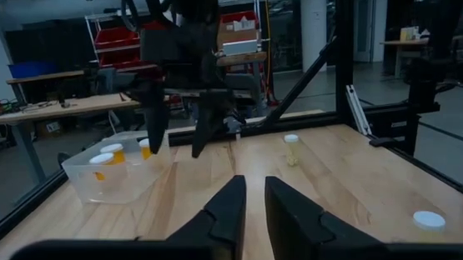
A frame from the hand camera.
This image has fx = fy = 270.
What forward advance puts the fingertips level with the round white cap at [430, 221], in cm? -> Still 12.7 cm.
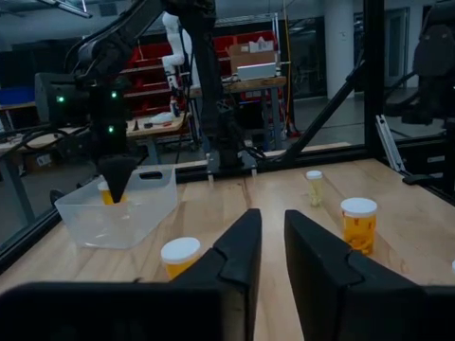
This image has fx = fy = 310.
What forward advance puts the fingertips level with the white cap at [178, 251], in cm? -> Still 19.8 cm.
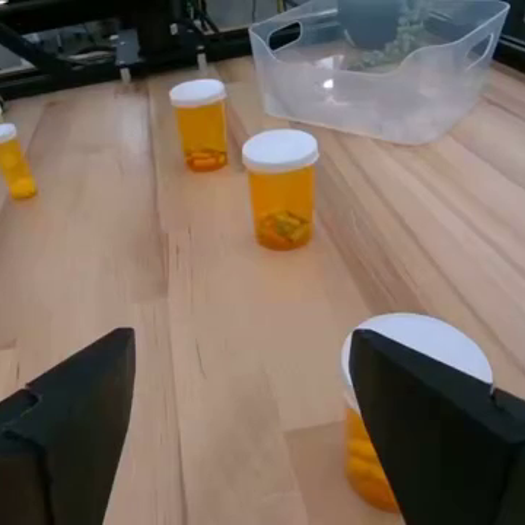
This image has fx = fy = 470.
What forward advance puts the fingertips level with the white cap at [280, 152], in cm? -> Still 18.8 cm.
